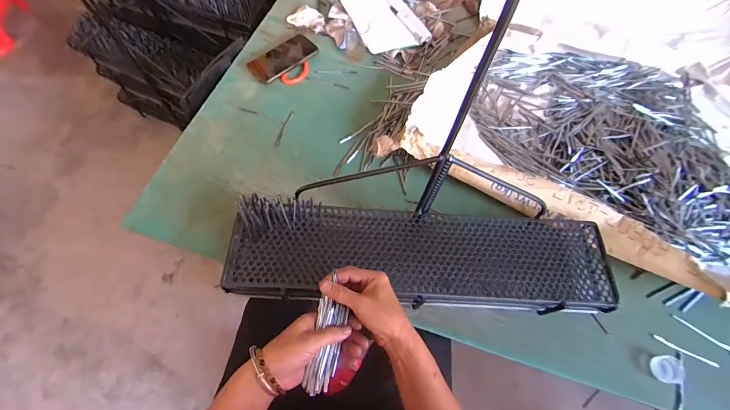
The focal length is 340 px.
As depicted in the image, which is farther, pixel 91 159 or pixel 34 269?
pixel 91 159

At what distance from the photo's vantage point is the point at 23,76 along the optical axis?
1726 millimetres

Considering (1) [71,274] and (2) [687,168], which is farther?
(1) [71,274]

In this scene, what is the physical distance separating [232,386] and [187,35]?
3.787 feet

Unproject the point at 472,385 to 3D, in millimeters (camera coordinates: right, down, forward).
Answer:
(368, 615, 1174)

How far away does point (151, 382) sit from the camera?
1019 mm

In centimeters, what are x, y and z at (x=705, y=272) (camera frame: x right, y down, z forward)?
(60.0, 11.9, 60.7)

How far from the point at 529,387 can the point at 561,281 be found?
2.308 feet

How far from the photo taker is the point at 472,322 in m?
0.586

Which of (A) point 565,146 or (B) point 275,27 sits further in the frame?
(B) point 275,27

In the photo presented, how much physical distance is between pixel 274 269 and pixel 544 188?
496mm

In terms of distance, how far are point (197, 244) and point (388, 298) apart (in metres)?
0.378

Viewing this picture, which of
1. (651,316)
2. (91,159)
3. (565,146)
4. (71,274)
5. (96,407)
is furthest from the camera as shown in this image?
(91,159)

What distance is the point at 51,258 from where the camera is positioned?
126.3cm

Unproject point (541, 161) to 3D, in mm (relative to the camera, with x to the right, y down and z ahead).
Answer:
(385, -94, 752)

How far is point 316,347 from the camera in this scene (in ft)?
1.362

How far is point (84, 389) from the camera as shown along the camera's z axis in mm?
1069

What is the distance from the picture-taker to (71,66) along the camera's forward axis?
176.8 cm

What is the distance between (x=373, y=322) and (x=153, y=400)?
3.251 ft

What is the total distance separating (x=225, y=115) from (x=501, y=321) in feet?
2.253

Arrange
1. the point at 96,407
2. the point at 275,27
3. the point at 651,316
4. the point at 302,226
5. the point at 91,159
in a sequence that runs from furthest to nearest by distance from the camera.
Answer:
the point at 91,159 → the point at 96,407 → the point at 275,27 → the point at 651,316 → the point at 302,226

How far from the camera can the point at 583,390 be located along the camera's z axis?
3.517ft

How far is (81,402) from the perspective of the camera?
1057mm
